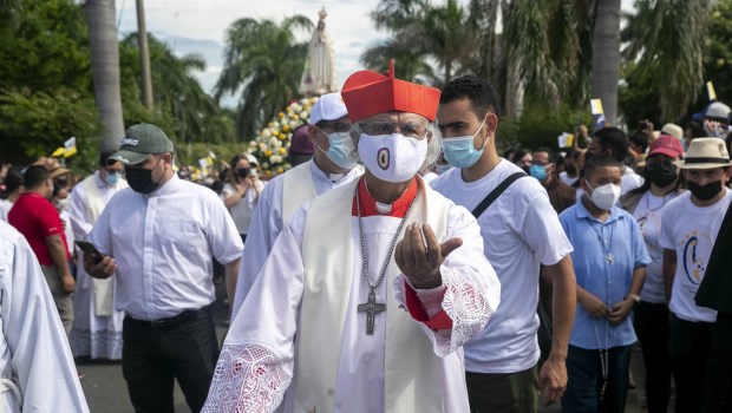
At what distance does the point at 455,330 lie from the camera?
220 cm

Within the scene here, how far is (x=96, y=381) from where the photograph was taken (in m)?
7.34

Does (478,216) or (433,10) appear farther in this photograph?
(433,10)

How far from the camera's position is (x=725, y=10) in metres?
27.3

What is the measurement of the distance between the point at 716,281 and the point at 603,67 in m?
8.68

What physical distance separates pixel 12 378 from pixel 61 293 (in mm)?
5077

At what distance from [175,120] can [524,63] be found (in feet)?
85.5

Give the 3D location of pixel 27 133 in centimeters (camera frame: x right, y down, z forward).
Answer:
(-1006, -216, 2248)

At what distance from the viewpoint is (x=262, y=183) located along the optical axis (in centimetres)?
1014

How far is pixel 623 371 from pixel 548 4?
9034 millimetres

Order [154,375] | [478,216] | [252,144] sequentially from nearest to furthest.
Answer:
[478,216]
[154,375]
[252,144]

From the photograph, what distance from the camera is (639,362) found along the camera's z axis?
751 cm

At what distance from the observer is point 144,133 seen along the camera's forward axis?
452 cm

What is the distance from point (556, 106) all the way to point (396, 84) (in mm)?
11963

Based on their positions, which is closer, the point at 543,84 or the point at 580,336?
the point at 580,336

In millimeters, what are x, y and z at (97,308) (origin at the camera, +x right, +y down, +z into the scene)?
(-2907, 1105, 8180)

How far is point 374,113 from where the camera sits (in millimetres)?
2549

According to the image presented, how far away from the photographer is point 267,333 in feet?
7.64

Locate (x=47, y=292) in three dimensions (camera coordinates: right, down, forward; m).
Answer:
(-1.10, 0.30, 2.61)

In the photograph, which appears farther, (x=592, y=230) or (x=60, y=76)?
(x=60, y=76)

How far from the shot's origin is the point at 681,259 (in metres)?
4.96

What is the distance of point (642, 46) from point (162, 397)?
11086 mm

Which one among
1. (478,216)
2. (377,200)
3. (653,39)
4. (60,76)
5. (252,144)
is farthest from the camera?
(60,76)
